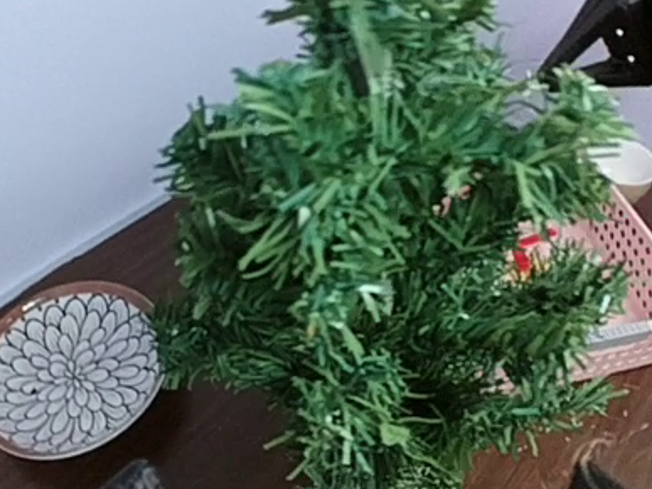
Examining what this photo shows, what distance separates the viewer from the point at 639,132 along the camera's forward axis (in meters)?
0.737

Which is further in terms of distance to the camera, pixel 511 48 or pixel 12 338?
pixel 511 48

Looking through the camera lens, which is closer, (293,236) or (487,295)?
(293,236)

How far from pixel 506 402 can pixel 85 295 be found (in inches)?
19.21

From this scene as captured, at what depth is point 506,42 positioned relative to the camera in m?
0.815

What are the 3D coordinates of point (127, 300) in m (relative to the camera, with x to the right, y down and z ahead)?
(-0.200, 0.058, 0.547)

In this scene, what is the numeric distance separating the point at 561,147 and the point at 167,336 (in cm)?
16.3

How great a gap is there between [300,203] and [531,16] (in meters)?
0.767

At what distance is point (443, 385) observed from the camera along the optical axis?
0.640 ft

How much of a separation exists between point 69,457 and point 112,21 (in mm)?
460

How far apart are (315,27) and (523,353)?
119mm

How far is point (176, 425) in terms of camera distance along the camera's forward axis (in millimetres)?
473

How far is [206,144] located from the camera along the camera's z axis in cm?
16.3

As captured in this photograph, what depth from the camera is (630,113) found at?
732 mm

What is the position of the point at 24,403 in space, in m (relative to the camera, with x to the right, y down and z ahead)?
(-0.287, 0.154, 0.477)

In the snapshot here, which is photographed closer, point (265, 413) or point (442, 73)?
point (442, 73)

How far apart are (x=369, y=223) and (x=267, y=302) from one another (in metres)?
0.046

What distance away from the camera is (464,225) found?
19.1cm

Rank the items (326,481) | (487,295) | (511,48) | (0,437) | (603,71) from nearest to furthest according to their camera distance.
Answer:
(326,481), (487,295), (603,71), (0,437), (511,48)

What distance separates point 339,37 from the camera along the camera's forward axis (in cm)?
12.8

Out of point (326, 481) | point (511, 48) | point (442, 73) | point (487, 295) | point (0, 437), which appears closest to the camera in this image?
point (442, 73)

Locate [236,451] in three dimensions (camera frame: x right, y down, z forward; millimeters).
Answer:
(-76, 173, 453)

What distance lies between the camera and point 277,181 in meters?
0.145
